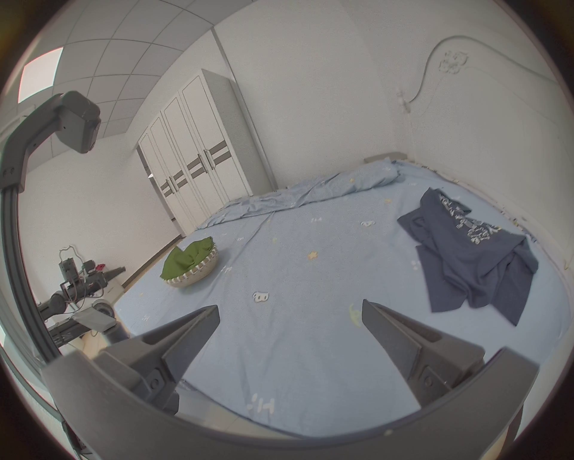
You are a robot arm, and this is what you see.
Point (212, 230) and point (358, 141): distance (centimetres)?

Roughly 172.2 centimeters.

Is point (271, 162) nearer the camera than point (358, 141) is?

No.

Camera-to-point (212, 230) range (centimetres)?

Roughly 114.5 centimeters.

Can you tell how far point (272, 221) is from the camera (centimetres)?

Roughly 84.5 centimeters.

Of the two, point (312, 278) and point (347, 143), which is closest to the camera?

Point (312, 278).

